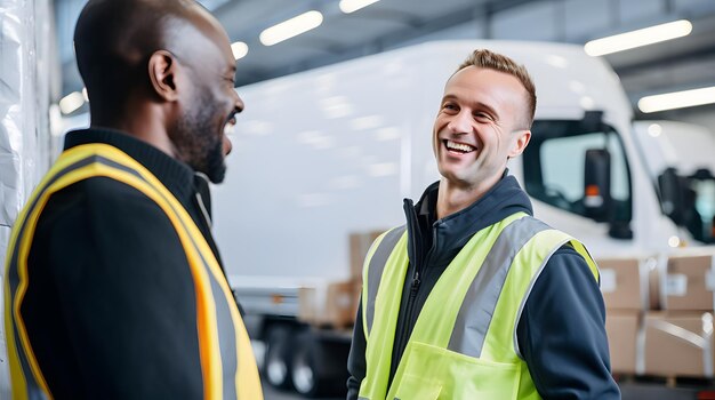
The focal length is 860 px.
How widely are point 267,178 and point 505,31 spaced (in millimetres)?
7206

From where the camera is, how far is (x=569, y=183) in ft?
19.5

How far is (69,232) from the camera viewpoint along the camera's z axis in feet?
3.32

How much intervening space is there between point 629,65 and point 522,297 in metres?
16.2

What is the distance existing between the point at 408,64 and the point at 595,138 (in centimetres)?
145

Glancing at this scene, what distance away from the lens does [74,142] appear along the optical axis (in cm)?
117

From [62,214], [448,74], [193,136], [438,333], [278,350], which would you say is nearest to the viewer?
[62,214]

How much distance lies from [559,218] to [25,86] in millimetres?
4773

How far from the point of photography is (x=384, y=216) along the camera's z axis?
6.36 m

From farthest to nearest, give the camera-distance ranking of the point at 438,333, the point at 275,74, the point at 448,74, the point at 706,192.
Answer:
the point at 275,74 → the point at 706,192 → the point at 448,74 → the point at 438,333

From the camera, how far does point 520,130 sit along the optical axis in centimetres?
187

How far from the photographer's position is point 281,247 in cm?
741

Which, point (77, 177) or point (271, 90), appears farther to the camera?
point (271, 90)

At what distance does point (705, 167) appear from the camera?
393 inches

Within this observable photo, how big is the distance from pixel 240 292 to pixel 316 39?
800 cm

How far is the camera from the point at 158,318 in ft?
3.23

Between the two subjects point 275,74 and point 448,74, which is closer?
point 448,74

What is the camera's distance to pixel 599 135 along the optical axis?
6.15 metres

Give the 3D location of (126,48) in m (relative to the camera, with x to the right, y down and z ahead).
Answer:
(-0.31, -0.20, 1.16)

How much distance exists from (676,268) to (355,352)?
3.07 meters

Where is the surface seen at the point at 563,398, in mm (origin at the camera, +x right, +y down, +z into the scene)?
(380, 365, 1576)

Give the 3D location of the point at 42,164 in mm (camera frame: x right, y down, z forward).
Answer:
(-827, -95, 2248)
